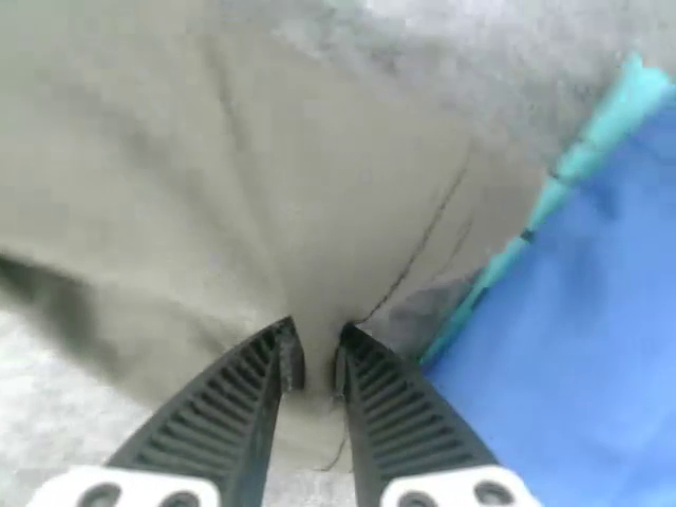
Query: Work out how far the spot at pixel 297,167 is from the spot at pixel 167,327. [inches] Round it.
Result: About 3 in, straight-line.
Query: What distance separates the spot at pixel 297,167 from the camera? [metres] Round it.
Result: It's about 0.16 m away.
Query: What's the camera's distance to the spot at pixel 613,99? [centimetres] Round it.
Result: Around 17 cm.
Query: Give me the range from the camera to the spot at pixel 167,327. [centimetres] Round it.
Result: Maybe 18 cm.
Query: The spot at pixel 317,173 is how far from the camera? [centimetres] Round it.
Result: It's 16 cm away.
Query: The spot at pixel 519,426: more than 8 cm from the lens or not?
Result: Yes
